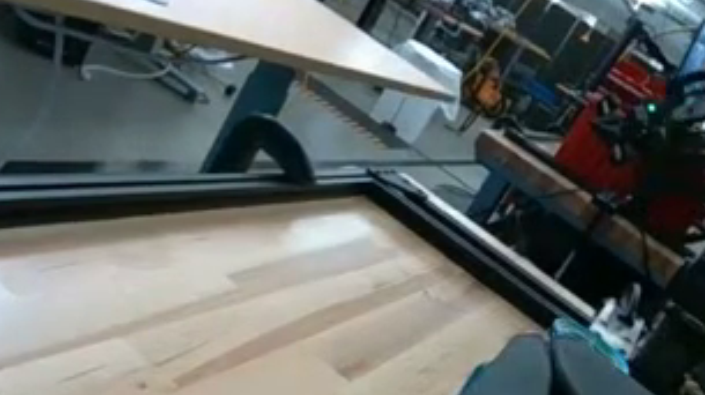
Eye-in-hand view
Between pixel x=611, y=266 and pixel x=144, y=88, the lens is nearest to pixel x=611, y=266.
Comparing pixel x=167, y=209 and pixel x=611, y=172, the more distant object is pixel x=611, y=172.
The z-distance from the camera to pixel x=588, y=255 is 1.81 m.
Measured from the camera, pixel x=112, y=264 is 0.47 m away.
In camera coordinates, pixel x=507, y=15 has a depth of 4.95 m.
